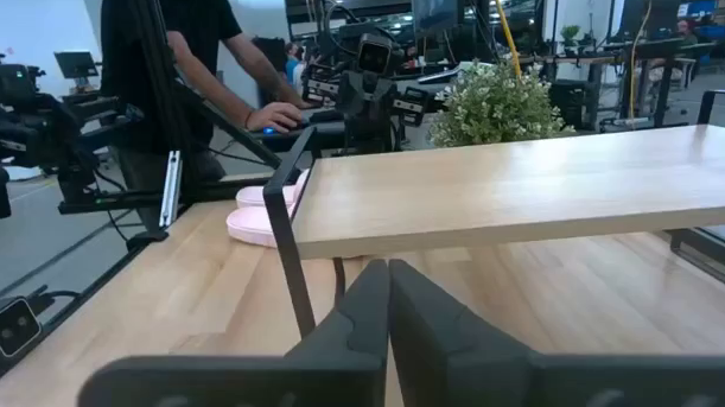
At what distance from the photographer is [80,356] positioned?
362mm

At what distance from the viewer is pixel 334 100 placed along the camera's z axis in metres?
0.58

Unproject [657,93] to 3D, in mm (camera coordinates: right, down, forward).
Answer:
(2618, -979, 3436)

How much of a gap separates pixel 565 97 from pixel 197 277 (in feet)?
13.89

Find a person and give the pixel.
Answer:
(202,78)

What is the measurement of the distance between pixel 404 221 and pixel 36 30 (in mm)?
6077

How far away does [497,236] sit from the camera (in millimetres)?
226

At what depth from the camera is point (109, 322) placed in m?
0.41

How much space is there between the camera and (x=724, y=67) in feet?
11.96

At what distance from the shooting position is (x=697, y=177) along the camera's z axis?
0.902ft

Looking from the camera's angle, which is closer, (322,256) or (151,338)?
(322,256)

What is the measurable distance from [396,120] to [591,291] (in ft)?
1.15

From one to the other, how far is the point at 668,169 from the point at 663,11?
4.37 meters

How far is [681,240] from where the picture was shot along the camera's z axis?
1.517 ft

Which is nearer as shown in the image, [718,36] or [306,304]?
[306,304]

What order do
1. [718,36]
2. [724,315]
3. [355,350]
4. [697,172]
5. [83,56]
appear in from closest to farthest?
[355,350] < [697,172] < [724,315] < [718,36] < [83,56]

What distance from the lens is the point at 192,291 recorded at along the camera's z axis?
0.46 metres

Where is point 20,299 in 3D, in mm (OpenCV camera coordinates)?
(-347, 97, 380)
